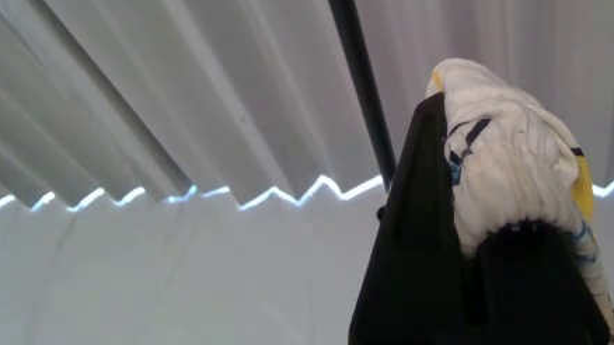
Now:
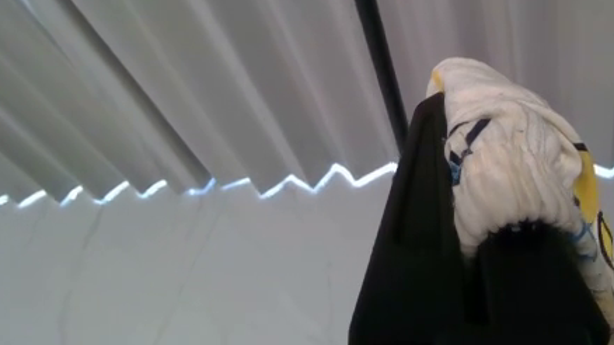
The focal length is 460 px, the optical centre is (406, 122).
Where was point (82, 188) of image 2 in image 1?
[54, 195]
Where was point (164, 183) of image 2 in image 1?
[142, 190]
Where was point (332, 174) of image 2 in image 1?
[319, 186]
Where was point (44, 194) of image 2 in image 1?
[14, 199]
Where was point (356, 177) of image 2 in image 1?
[343, 190]
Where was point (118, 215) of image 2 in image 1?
[93, 223]
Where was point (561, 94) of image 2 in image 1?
[557, 111]
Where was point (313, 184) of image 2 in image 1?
[298, 196]
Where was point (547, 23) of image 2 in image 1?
[545, 39]
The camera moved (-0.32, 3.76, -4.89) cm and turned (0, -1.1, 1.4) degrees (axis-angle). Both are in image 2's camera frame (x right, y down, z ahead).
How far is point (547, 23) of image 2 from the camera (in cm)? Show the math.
Match in image 1: (545, 39)
Lens distortion: small
With the camera's turn undone = (545, 39) rotated by (0, 1.1, -1.4) degrees = (553, 35)
Parallax in y = 35 - 23 = 12 px
Pixels from centre = 35 - 122 = -87 px
Depth = (focal length * move down - pixels from centre * move ahead) / parallax = (460 * 3.76 - (-87) * (-4.89)) / 12 = (1729.6 - 425.43) / 12 = 1304.17 / 12 = 108.7 cm
